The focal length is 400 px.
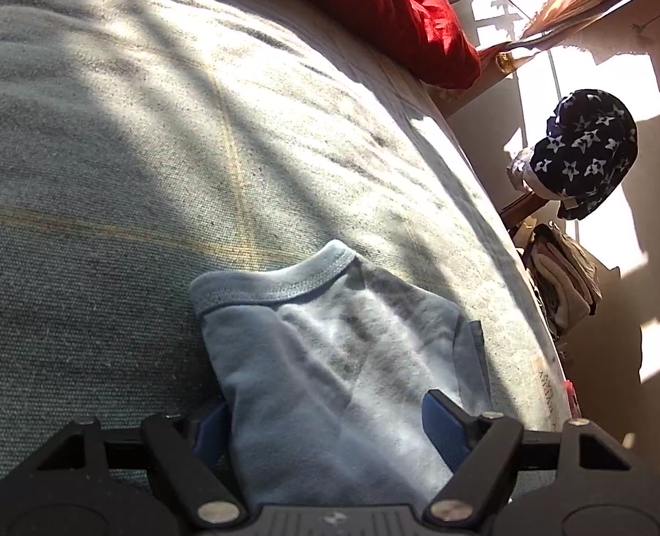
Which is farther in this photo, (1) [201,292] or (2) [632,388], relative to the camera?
(2) [632,388]

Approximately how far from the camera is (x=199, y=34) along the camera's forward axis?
260 mm

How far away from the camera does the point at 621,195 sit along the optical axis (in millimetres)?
1239

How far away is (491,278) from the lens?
435 mm

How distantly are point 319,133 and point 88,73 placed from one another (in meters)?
0.175

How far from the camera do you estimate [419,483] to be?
0.162 meters

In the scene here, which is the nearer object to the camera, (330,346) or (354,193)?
(330,346)

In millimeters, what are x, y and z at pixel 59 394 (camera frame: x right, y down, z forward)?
(-80, 35, 93)

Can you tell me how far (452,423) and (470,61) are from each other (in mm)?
894

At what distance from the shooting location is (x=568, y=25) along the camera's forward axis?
1.348 m

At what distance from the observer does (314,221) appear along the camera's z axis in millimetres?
224

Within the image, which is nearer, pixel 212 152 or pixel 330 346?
pixel 330 346

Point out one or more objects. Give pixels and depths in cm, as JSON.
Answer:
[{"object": "light blue T-shirt", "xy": [340, 369], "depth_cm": 16.6}, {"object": "grey-green bed cover", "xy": [74, 210], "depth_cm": 12.6}, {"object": "dark star-patterned cloth", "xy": [587, 157], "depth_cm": 85.3}]

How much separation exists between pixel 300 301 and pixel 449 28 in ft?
2.696

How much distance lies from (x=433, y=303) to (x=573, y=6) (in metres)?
1.937

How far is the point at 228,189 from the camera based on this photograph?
0.626ft

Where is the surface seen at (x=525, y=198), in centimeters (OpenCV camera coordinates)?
(59.2, -22.4, 110.0)

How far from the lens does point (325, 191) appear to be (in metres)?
0.250
